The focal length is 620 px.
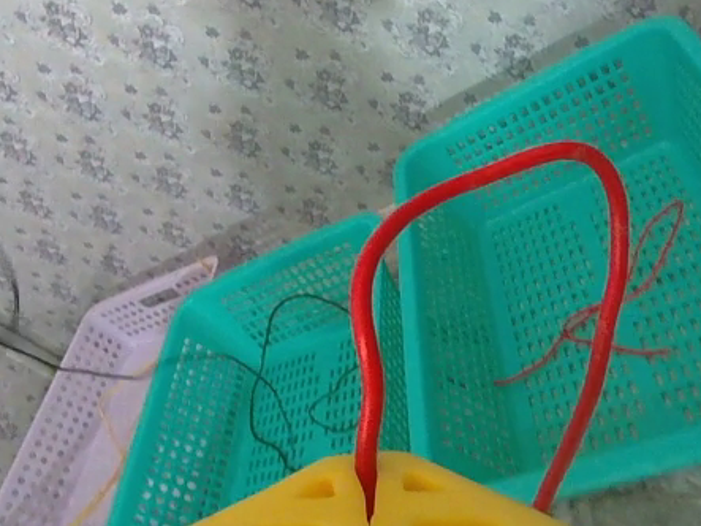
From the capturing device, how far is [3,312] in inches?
37.12

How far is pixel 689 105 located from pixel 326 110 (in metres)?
0.34

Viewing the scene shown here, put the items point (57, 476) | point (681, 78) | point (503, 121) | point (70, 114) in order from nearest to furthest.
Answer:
point (681, 78) → point (503, 121) → point (70, 114) → point (57, 476)

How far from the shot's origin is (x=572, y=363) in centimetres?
46.4

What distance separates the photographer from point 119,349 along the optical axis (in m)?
0.86

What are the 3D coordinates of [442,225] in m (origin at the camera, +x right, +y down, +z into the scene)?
(0.083, -0.034, 0.558)

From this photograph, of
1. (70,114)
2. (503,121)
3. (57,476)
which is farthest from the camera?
(57,476)

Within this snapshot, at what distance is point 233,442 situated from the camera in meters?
0.62

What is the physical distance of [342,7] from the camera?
557 millimetres

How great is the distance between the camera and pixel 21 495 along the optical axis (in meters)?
0.70

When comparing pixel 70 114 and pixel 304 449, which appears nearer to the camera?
pixel 304 449

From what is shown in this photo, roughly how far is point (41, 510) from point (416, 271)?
54.0cm

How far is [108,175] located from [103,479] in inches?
14.01

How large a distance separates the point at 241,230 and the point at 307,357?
0.21 meters

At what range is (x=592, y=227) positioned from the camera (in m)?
0.53

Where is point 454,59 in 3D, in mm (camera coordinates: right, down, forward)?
(100, -195, 588)

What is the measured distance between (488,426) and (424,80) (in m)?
0.34

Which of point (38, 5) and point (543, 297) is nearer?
point (543, 297)

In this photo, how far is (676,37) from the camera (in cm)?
45.6

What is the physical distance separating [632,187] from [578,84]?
10.0 centimetres

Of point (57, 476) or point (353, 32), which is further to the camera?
point (57, 476)

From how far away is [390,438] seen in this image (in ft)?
1.47

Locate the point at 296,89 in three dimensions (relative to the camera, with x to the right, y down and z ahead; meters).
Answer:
(-0.054, -0.176, 0.625)
